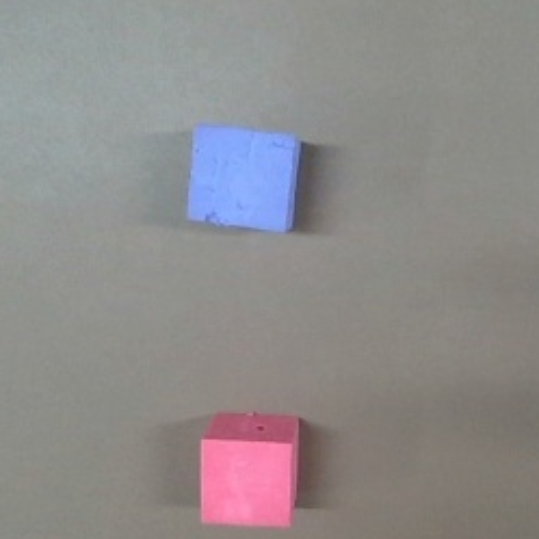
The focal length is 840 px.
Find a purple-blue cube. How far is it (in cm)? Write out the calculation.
Pixel: (241, 167)
Opposite edges: (191, 173), (295, 183)
Apparent size = √((295 − 191)² + (183 − 173)²) = 104 px
Physical size ≈ 6.3 cm
Depth = focal length × physical size / apparent size = 840 × 6.3 / 104 = 50.9 cm
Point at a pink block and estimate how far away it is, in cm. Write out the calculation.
Pixel: (245, 447)
Opposite edges: (246, 525), (252, 415)
Apparent size = √((252 − 246)² + (525 − 415)²) = 110 px
Physical size ≈ 7.6 cm
Depth = focal length × physical size / apparent size = 840 × 7.6 / 110 = 58.0 cm
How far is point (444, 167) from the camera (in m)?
0.569
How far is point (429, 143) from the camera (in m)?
0.566
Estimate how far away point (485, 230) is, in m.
0.578
